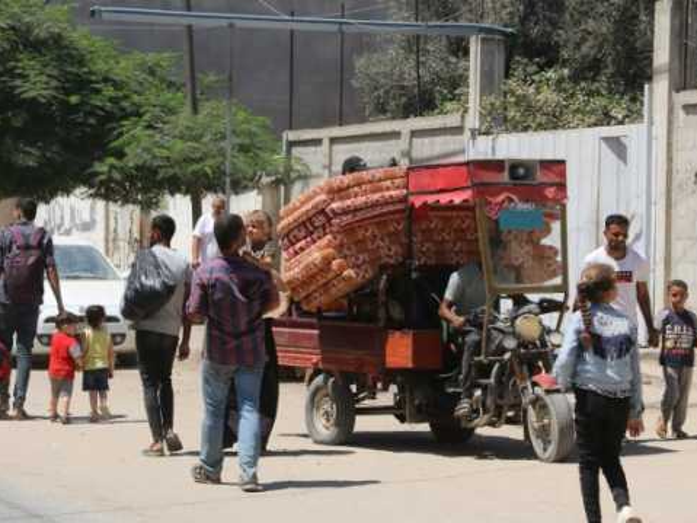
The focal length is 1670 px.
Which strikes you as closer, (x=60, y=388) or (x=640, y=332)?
(x=60, y=388)

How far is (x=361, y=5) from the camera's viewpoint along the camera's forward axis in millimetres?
41563

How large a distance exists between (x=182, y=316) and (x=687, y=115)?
810 cm

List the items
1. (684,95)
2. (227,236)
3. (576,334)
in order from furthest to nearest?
(684,95)
(227,236)
(576,334)

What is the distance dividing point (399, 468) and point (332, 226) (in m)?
1.92

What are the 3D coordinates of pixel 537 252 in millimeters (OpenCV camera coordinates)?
(1436, -66, 12666)

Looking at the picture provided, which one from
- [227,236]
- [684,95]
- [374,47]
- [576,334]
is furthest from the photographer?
[374,47]

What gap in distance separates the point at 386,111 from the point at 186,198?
6857 millimetres

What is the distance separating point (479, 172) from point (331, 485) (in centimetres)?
276

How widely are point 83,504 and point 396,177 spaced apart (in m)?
3.80

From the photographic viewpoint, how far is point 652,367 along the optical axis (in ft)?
59.1

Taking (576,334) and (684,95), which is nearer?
(576,334)

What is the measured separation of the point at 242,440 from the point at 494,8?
25.0 m

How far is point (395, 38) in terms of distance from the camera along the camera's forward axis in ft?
123

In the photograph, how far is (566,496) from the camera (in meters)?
10.3

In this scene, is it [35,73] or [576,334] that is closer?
[576,334]

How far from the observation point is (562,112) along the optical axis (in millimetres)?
26286

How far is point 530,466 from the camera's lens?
1153cm

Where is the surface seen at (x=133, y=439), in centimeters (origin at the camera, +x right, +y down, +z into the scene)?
(-171, 141, 1322)

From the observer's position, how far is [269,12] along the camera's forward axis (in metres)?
39.8

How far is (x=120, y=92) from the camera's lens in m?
23.4

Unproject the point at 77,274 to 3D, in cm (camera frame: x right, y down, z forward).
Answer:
(-334, 16, 2056)

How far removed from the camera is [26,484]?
10.8m
